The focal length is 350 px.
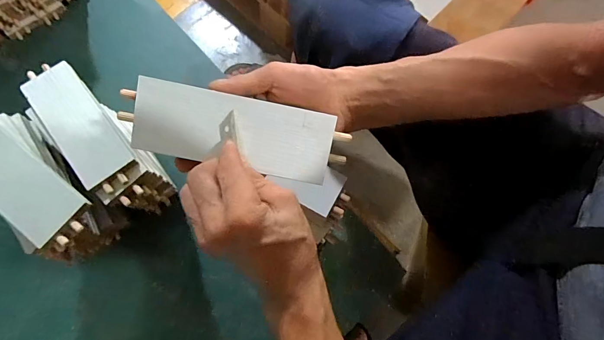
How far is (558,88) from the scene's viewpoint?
1.035ft

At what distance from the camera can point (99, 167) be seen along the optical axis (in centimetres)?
43.0

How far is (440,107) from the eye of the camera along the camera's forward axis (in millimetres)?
332

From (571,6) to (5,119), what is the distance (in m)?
1.450

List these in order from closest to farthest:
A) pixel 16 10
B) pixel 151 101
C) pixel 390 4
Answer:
pixel 151 101 < pixel 390 4 < pixel 16 10

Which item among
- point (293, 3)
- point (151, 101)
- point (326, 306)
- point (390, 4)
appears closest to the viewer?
point (326, 306)

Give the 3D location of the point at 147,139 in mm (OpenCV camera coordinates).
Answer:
(-137, -27, 309)

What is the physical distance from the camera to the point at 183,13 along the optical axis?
92.2cm

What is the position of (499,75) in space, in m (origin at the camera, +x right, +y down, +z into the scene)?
(0.177, -0.085, 0.311)

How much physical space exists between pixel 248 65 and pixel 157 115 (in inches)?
23.55

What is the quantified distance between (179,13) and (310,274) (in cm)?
87.9

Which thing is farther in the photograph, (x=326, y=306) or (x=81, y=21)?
(x=81, y=21)

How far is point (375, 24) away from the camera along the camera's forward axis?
1.179 feet

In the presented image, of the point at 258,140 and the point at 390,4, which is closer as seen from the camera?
the point at 258,140

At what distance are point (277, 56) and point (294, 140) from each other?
2.099 feet

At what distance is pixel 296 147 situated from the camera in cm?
31.4

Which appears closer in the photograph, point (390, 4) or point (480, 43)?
point (480, 43)

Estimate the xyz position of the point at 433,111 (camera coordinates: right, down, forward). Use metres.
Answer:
(0.128, -0.057, 0.337)

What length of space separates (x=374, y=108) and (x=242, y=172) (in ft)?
0.471

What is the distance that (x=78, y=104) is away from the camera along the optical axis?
45.0 centimetres

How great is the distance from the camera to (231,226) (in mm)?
238

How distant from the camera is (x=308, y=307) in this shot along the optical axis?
0.263 m
